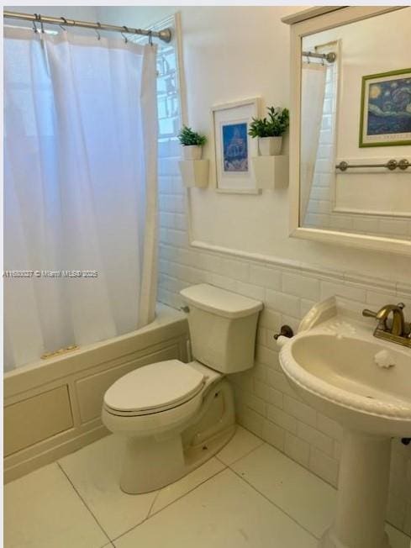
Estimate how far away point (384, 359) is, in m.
1.275
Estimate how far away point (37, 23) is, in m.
1.641
